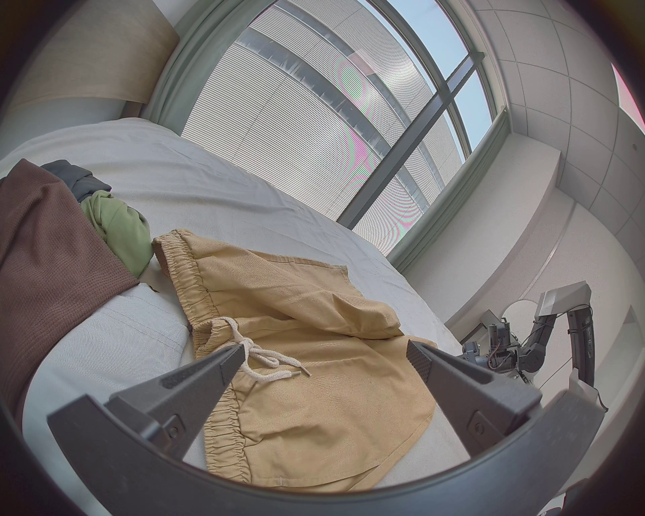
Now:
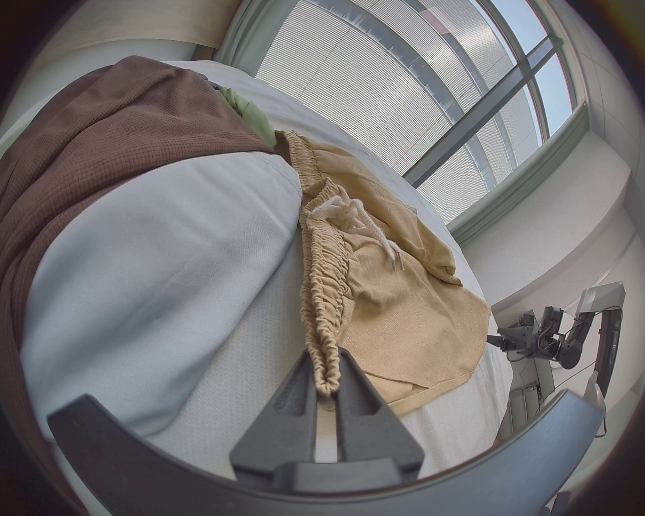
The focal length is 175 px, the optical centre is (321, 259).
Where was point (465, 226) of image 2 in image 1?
[405, 253]
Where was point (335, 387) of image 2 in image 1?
out of view
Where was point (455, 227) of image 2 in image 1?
[395, 256]
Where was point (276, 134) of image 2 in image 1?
[154, 247]
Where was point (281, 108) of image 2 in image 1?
[191, 177]
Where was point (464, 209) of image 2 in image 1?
[404, 235]
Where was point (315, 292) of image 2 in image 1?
moved
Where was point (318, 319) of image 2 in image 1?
moved
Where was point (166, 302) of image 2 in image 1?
out of view
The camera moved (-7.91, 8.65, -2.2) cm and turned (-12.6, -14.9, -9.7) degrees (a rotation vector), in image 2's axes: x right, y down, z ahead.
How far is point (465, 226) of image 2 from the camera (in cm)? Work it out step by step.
Match in image 1: (405, 253)
Lens distortion: too large to triangulate
Depth ≈ 151.6 cm
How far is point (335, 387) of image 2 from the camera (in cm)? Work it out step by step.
Match in image 1: out of view, so can't triangulate
Depth ≈ 5.8 cm
